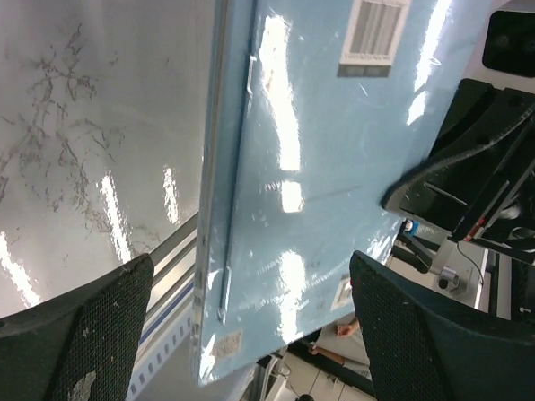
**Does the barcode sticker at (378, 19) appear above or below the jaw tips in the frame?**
Above.

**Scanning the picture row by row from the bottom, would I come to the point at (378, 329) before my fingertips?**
Yes.

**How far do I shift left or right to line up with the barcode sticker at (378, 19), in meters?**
Right: 0.049 m.

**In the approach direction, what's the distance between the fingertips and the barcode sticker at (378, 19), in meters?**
0.060 m.

